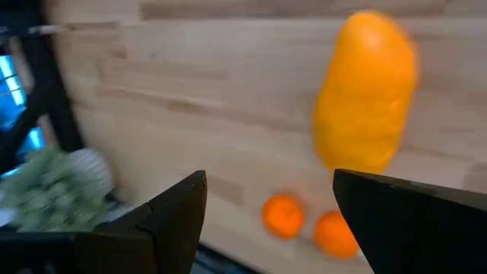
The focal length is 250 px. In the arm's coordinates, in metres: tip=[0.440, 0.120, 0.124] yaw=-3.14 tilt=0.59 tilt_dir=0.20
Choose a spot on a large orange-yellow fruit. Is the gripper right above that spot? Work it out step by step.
Large orange-yellow fruit: pixel (364, 98)
Where the gripper would land: (324, 125)
Gap right in the image ≈ 0.019 m
Gap up in the image ≈ 0.021 m
Image right, in the arm's axes = (cos(yaw), sin(yaw)) = (cos(-3.14), sin(-3.14)) = (-1.000, -0.002)
Image up, in the arm's axes = (-sin(yaw), cos(yaw)) = (0.002, -1.000)
Move = gap right × image right + gap up × image up = 0.019 × (-1.000, -0.002) + 0.021 × (0.002, -1.000) = (-0.019, -0.021) m
Target = tip + move = (0.440, 0.120) + (-0.019, -0.021) = (0.421, 0.099) m
Distance to move = √((-0.019)² + (-0.021)²) = 0.028 m
Lined up (within 0.02 m)? 0.028 ≥ 0.02, so no
